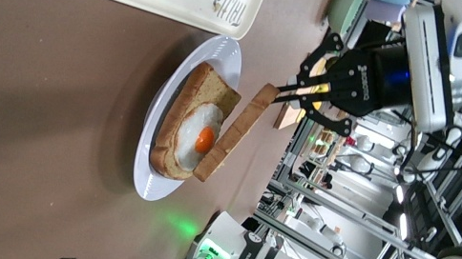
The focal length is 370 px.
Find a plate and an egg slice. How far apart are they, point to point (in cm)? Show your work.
Plate: at (219, 51), depth: about 42.1 cm
Egg slice: at (199, 128), depth: about 44.4 cm
Difference across the image: about 8.9 cm
Depth difference = 44.4 - 42.1 = 2.3 cm
Distance = sqrt(difference across the image^2 + depth difference^2) = sqrt(8.9^2 + 2.3^2) = 9.2 cm
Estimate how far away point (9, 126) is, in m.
0.252
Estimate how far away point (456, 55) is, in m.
0.313
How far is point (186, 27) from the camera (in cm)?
39.2
